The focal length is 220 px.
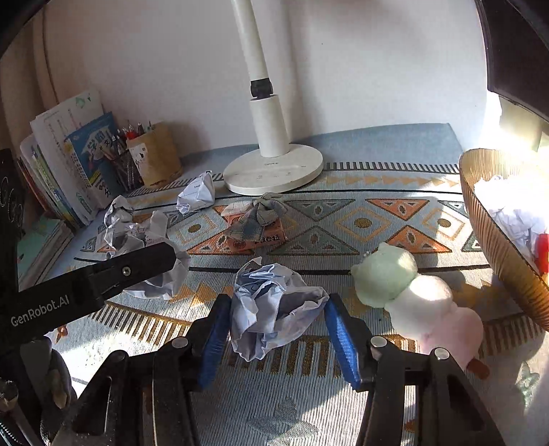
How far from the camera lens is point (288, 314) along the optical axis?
0.101 metres

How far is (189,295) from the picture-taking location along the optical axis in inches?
7.37

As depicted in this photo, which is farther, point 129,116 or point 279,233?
point 129,116

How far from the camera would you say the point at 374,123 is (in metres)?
0.349

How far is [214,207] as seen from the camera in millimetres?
298

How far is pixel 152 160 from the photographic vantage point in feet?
1.220

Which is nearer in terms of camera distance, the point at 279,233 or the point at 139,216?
the point at 279,233

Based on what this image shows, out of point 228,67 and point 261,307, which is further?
point 228,67

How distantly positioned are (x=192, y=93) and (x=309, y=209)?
34.5 centimetres

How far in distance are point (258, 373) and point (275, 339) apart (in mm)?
48

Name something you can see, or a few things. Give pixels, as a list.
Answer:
- amber ribbed bowl (497, 239)

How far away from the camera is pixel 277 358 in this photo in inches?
5.15

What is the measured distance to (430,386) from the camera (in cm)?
4.6

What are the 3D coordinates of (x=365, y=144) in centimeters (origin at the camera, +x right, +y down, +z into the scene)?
(15.8, -14.1, 35.0)

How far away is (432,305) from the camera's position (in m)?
0.109

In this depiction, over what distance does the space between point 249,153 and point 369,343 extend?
0.365 meters

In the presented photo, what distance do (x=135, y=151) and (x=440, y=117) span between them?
1.909 feet

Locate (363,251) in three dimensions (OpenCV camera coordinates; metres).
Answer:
(0.082, 0.025, 0.191)
